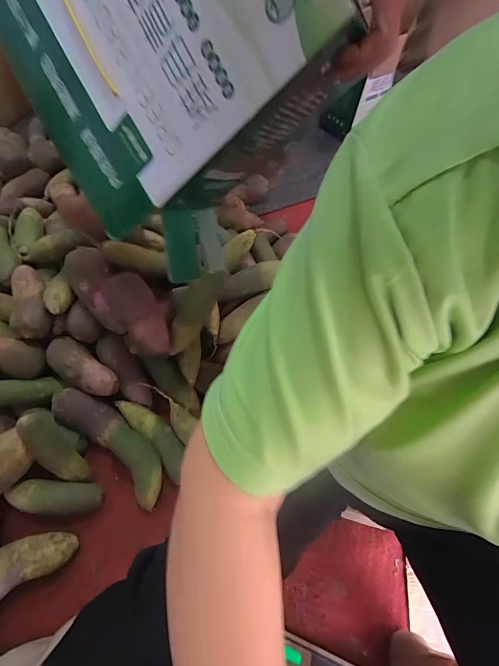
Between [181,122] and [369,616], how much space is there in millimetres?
800

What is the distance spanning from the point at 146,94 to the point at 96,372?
1.539 ft

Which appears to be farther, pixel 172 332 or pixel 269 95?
pixel 172 332

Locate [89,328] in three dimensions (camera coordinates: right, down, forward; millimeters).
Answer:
(-330, -3, 730)

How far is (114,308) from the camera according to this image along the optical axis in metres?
0.678

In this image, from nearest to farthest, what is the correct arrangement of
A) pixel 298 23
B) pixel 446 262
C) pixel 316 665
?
pixel 446 262, pixel 298 23, pixel 316 665

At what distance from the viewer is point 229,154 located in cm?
44.0

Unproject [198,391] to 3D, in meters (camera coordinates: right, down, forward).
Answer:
(-0.113, 0.132, 0.758)

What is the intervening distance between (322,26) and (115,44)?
0.740 feet

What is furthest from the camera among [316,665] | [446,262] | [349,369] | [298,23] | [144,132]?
[316,665]

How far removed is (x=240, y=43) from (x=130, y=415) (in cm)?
60.4

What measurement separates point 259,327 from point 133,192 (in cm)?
36.6

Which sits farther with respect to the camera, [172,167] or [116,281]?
[116,281]

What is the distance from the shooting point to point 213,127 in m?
0.408

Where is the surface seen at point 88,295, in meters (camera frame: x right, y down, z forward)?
(-0.305, -0.064, 0.677)

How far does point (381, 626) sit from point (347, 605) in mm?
69

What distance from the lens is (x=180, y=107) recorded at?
16.36 inches

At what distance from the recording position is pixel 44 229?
3.054 feet

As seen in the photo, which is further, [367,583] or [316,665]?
[367,583]

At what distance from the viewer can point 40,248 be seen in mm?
775

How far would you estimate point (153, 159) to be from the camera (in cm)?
45.0

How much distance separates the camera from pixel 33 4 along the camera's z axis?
45.3 cm

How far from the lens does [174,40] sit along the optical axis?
395 millimetres
